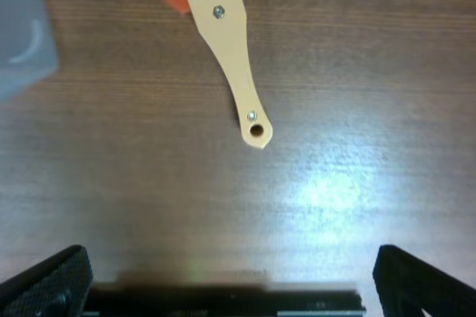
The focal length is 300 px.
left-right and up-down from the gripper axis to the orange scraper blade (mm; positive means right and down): [-32, -78]
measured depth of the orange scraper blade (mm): 199
